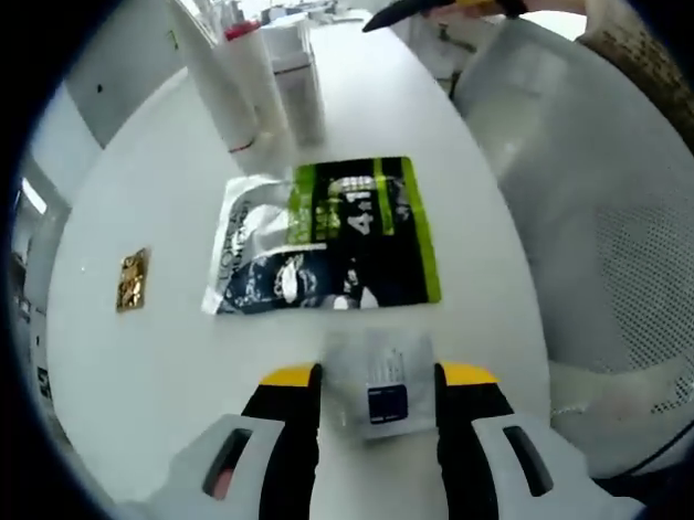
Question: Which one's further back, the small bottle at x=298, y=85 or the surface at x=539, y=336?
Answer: The small bottle at x=298, y=85.

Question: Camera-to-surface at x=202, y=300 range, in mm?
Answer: 147 millimetres.

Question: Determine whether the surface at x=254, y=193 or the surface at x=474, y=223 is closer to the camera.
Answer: The surface at x=474, y=223.

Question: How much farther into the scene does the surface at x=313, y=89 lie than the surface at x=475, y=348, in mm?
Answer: 25 millimetres.

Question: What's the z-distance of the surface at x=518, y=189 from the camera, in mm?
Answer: 150 millimetres.

